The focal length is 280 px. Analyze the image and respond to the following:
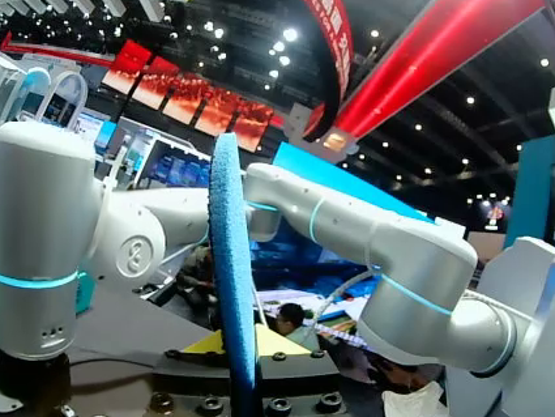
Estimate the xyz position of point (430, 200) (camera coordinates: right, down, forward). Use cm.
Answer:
(440.9, -27.6, 711.2)

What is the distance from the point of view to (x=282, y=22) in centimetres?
451.1

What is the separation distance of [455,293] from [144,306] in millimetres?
958

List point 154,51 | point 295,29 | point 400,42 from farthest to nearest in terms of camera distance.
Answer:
1. point 154,51
2. point 295,29
3. point 400,42

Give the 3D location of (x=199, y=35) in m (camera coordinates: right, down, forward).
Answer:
(-1.792, -4.206, 5.557)

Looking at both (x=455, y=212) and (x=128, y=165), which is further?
(x=455, y=212)

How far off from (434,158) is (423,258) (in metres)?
7.646

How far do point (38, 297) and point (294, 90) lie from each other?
7210 millimetres

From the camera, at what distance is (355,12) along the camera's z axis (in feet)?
12.616

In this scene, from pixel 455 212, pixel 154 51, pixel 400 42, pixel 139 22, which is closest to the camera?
pixel 400 42

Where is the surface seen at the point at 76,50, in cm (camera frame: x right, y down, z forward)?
(-547.6, -459.4, 526.1)

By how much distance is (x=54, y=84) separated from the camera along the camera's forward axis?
3.456m

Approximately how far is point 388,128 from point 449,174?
2362mm

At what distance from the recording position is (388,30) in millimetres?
3900

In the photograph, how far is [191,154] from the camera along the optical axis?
6.549 m

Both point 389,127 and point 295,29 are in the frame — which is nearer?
point 295,29

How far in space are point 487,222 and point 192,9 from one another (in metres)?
8.991

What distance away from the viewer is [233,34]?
5259mm

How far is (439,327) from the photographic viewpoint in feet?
0.941

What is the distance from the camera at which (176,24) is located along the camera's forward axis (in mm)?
5188

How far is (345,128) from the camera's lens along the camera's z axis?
6.498m

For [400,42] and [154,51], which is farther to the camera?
[154,51]

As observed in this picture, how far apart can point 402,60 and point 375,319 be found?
4.980m
